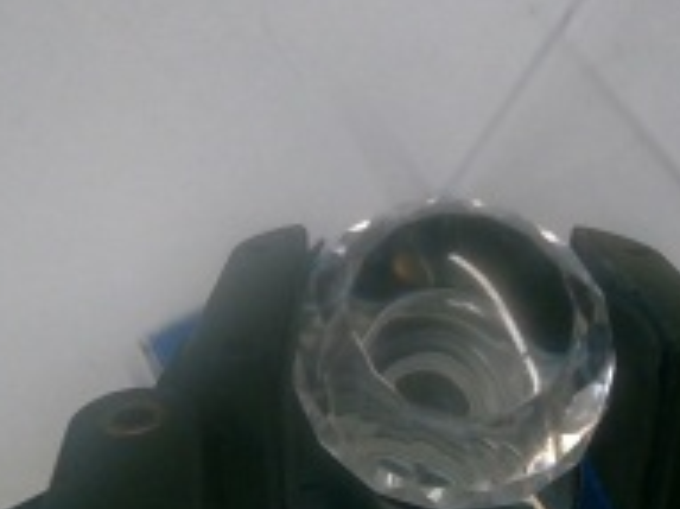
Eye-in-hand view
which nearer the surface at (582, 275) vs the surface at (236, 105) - The surface at (582, 275)
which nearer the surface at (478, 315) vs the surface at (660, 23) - The surface at (478, 315)
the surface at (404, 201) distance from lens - 22.3 cm
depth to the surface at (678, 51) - 25.1 cm
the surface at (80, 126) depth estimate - 23.5 cm
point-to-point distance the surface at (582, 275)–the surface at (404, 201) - 13.9 cm
